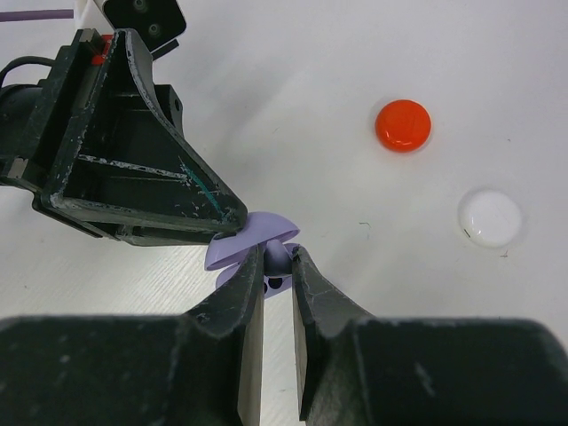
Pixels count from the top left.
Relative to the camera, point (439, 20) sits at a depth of 34.4 centimetres.
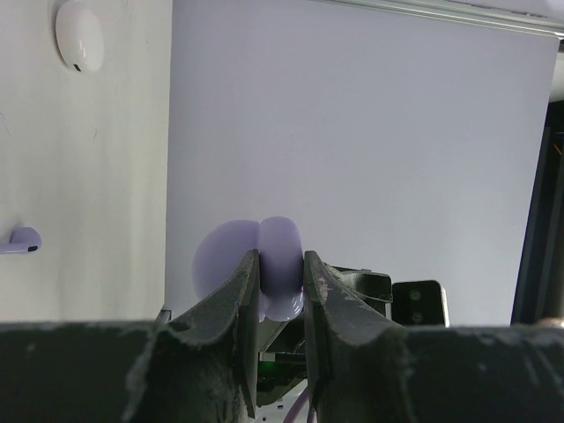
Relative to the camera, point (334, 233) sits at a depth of 81.1 centimetres.
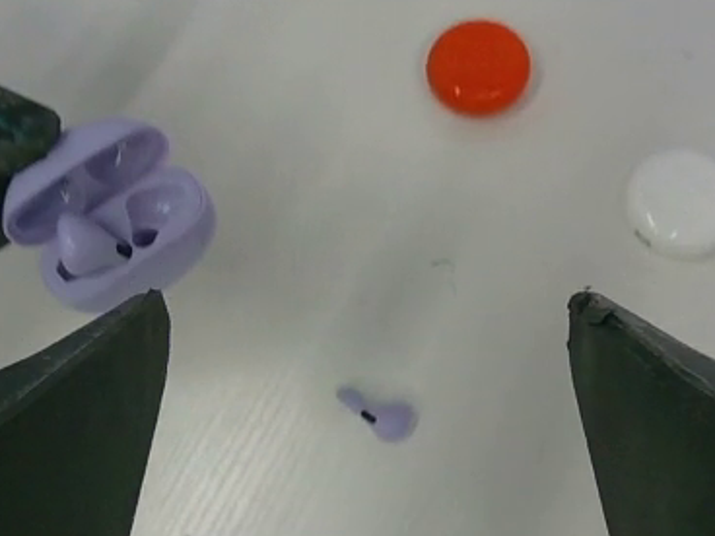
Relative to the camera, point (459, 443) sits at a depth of 31.7 centimetres.
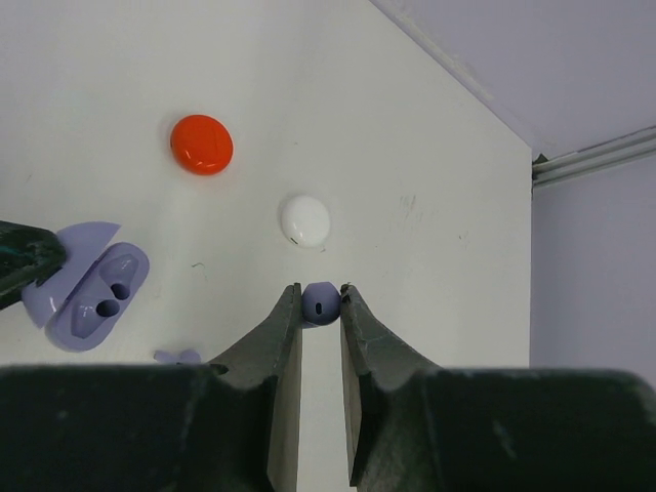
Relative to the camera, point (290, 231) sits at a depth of 35.6 centimetres.
